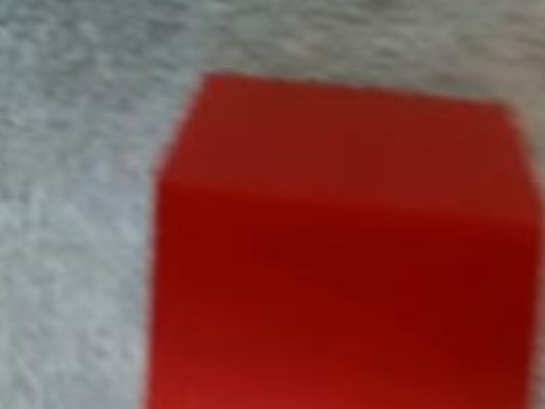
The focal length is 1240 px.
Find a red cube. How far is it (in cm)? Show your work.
Location: (337, 291)
Endpoints: (152, 297), (538, 316)
Apparent size = √((538 − 152)² + (316 − 297)²) = 386 px
Actual size ≈ 3.8 cm
Distance from the camera = focal length × actual size ÷ apparent size = 1240 × 3.8 ÷ 386 = 12.2 cm
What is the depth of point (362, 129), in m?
0.144
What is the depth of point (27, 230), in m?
0.168
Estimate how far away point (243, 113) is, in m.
0.147
